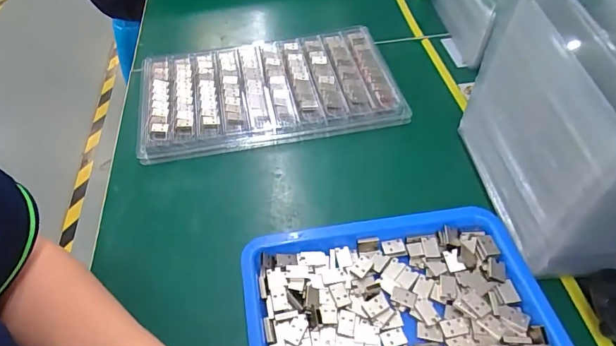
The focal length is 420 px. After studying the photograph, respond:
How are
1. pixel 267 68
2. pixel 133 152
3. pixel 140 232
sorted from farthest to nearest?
pixel 267 68, pixel 133 152, pixel 140 232

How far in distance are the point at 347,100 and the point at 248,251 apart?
214 mm

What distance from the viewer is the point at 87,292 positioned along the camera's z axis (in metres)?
0.30

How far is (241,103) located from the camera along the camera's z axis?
18.91 inches

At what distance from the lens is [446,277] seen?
357mm

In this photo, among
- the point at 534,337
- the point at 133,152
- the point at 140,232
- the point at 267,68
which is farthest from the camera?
the point at 267,68

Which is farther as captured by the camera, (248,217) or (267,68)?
(267,68)

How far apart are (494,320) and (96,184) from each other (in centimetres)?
140.3

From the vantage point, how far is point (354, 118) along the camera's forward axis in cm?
46.7

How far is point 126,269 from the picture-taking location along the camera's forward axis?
373mm

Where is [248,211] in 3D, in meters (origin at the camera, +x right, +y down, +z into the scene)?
(-0.059, 0.037, 0.409)

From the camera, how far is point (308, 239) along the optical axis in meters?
0.36

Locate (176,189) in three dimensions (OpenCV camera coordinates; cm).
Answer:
(-13.6, 1.7, 42.6)

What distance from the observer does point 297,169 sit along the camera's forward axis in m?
0.44

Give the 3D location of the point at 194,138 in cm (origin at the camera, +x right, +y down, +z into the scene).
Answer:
(-12.6, -3.8, 45.4)

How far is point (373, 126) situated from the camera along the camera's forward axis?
0.47 meters

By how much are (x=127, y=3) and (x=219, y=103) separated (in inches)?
30.88

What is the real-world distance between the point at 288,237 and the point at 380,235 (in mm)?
78

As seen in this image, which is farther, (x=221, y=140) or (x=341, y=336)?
(x=221, y=140)

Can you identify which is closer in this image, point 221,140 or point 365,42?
point 221,140

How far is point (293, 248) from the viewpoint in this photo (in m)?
0.36

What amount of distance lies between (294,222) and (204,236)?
8.6 centimetres

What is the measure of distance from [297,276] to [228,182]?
130mm
